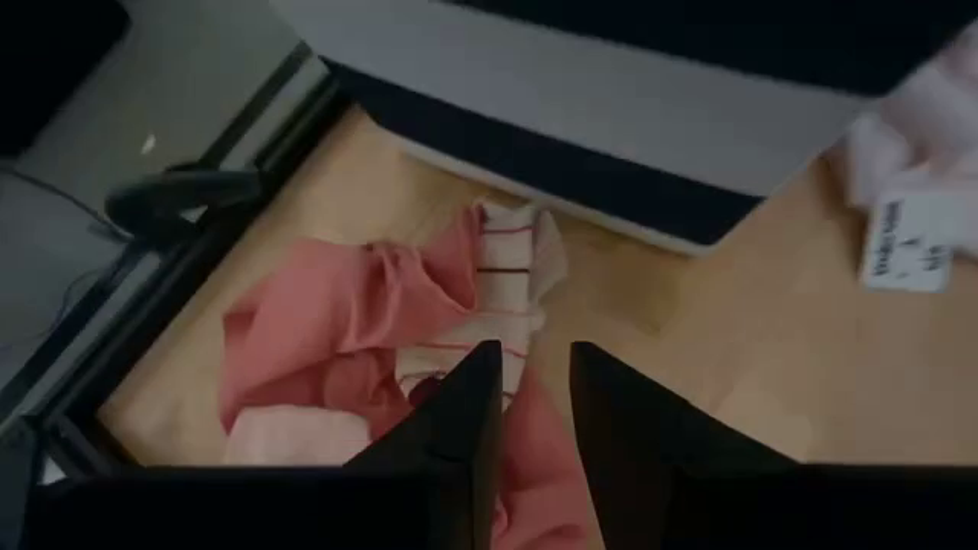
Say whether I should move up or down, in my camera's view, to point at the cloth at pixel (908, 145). up
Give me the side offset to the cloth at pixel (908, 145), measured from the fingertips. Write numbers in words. twenty-one centimetres right
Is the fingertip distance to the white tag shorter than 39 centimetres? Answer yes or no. yes
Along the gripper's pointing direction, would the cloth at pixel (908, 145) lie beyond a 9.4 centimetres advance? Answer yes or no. yes
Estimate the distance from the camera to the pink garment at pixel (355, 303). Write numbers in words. twenty-five centimetres
